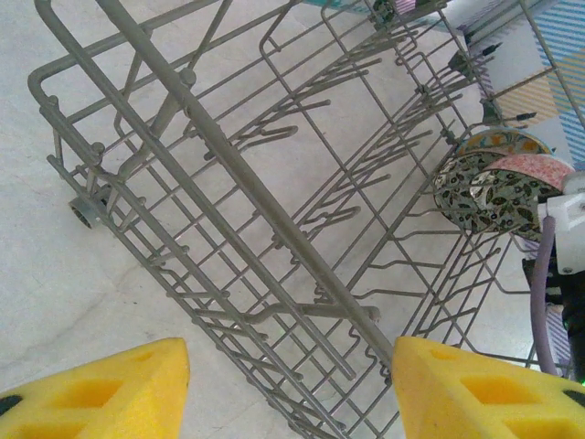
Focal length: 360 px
Estimate the straight-line distance from the gripper tips to the held bowl located at column 484, row 194.

41.5 cm

